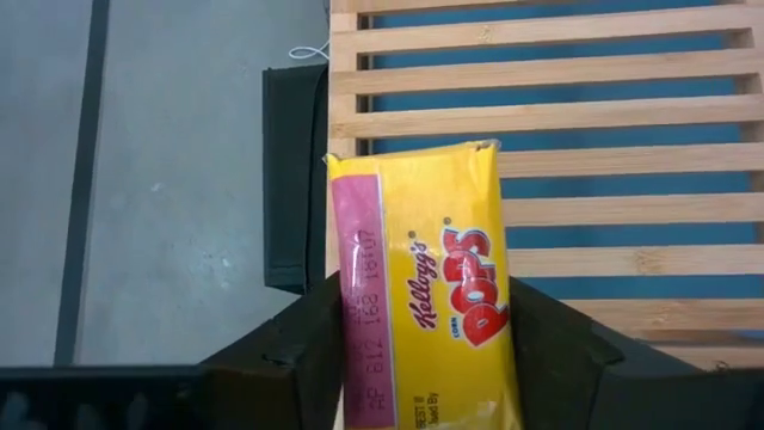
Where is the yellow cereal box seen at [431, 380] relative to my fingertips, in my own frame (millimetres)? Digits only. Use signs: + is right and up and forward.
0, -7, -29
